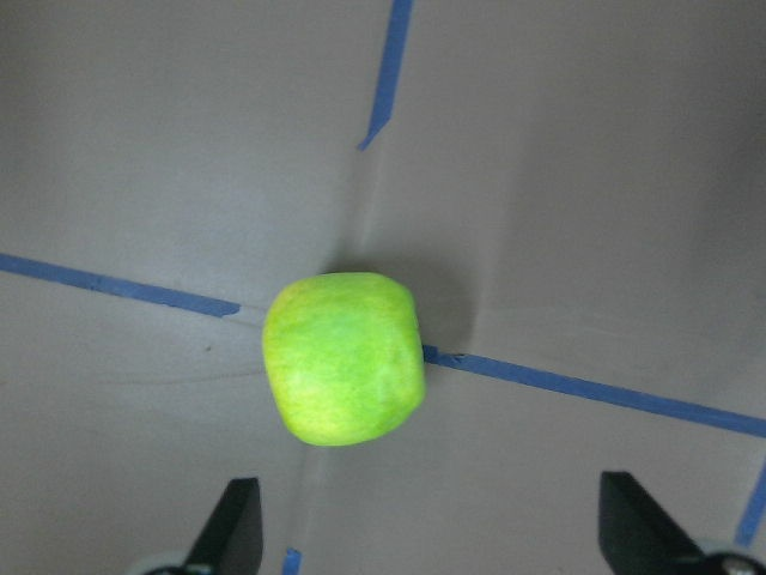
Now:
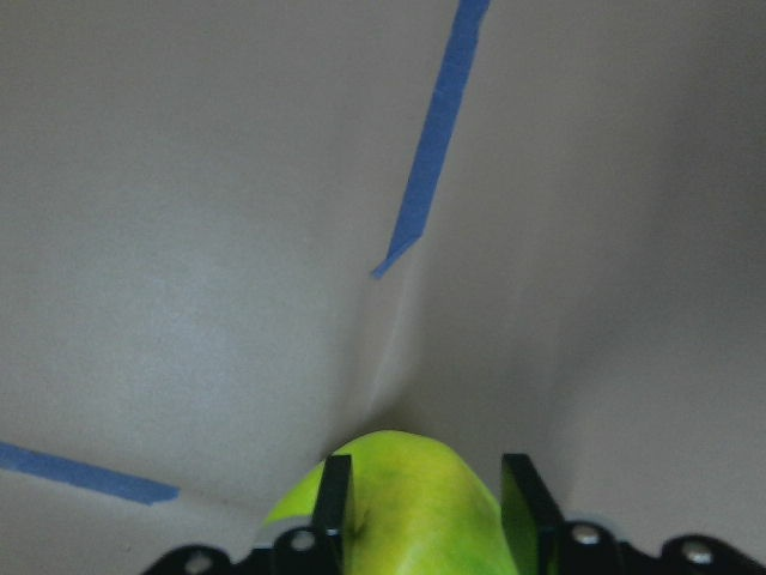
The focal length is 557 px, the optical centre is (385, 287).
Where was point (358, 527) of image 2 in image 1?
moved
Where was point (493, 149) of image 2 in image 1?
[435, 52]
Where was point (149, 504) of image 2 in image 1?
[220, 317]
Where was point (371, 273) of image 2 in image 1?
[357, 147]
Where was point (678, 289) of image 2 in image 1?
[571, 143]
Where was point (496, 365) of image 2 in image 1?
[447, 206]
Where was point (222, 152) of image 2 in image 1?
[253, 70]
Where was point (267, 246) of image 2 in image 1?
[287, 132]
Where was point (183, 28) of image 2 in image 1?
out of view
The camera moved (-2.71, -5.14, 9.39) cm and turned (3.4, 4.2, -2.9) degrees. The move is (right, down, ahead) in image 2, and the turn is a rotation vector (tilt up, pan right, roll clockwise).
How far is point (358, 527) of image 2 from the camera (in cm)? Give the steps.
Same point in image 1: it moved, so can't triangulate
Depth by eye ~ 13.9 cm
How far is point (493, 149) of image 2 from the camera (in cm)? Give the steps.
Same point in image 1: (435, 52)
Lens distortion: small
Without the rotation = (435, 52) rotated by (-3.4, -4.2, 2.9) degrees = (404, 93)
Shift in x = 404 - 493 = -89 px
Pixels from centre = 404 - 385 = 19 px
Depth = (focal length * move right - pixels from centre * move ahead) / shift = (557 * (-2.71) - 19 * 9.39) / (-89) = (-1509.47 - 178.41) / (-89) = -1687.88 / (-89) = 19.0 cm
